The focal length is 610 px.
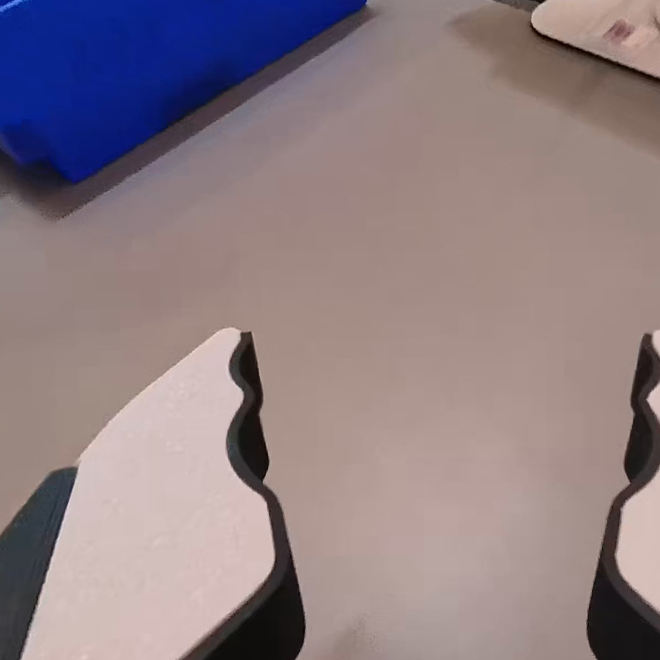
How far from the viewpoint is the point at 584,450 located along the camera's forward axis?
0.235 metres

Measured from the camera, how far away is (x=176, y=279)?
35.4 centimetres

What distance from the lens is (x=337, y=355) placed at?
297 millimetres

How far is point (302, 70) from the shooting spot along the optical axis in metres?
0.460

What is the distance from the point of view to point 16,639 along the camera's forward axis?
7.1 cm

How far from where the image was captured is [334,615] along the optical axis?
22.3 centimetres

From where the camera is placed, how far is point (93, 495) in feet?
0.293
